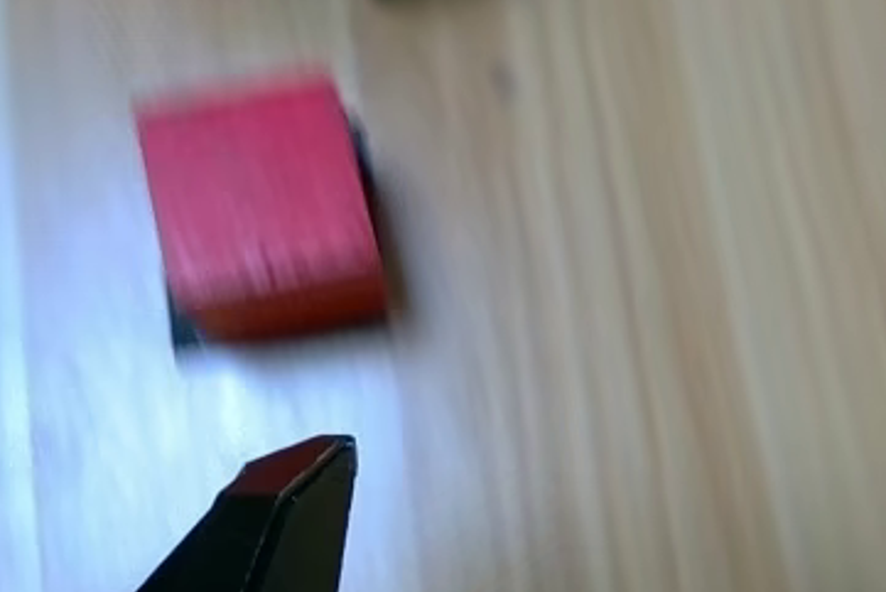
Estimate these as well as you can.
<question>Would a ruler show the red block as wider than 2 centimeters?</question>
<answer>yes</answer>
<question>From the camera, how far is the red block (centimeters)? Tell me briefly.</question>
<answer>About 18.6 centimeters.</answer>
